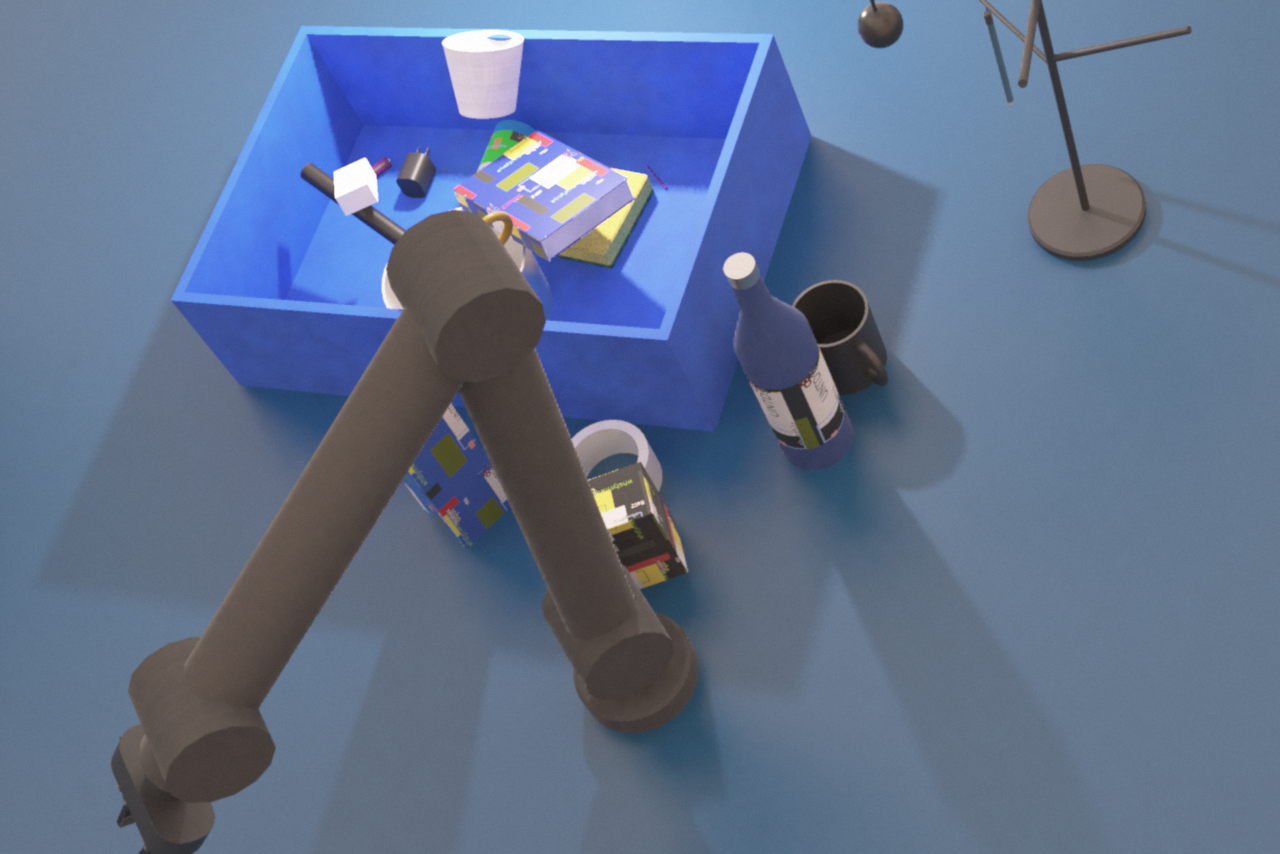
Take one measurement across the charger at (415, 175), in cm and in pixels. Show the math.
Actual size ≈ 6.2 cm
Opposite edges: (407, 196), (427, 148)
Size in the image = sqrt((427 - 407)^2 + (196 - 148)^2) = 52 px
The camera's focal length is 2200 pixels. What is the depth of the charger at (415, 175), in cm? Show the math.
Depth = focal length * actual size / size in the image = 2200 * 6.2 / 52 = 262.3 cm
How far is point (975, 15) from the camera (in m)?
2.520
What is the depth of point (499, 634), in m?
2.258
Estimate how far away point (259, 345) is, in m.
2.457
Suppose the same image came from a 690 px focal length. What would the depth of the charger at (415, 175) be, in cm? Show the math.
Depth = focal length * actual size / size in the image = 690 * 6.2 / 52 = 82.3 cm
